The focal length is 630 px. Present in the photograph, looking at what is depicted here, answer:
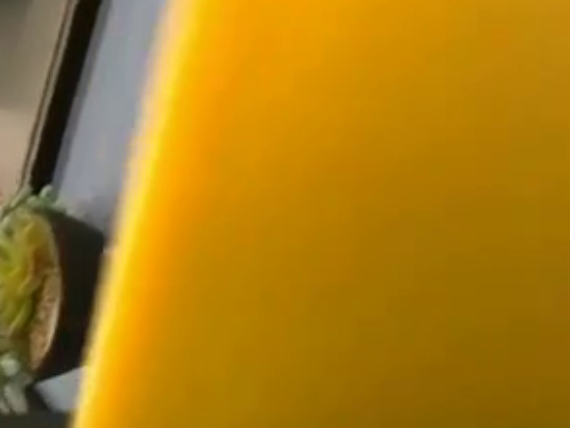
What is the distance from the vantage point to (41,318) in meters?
0.317

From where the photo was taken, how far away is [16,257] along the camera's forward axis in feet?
1.045

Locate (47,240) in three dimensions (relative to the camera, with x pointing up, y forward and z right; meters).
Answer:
(-0.014, 0.326, -0.127)

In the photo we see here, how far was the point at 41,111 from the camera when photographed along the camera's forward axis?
0.433 meters

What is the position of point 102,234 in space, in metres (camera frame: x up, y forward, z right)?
(-0.013, 0.372, -0.111)

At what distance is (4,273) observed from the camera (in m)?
0.319

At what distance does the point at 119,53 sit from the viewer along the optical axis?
1.307 ft

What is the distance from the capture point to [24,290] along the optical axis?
311 mm

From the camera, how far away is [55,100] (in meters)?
0.431

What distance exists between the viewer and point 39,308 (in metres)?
0.318

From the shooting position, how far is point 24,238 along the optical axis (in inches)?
12.70

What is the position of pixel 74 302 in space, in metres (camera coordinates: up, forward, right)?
(-0.047, 0.324, -0.111)
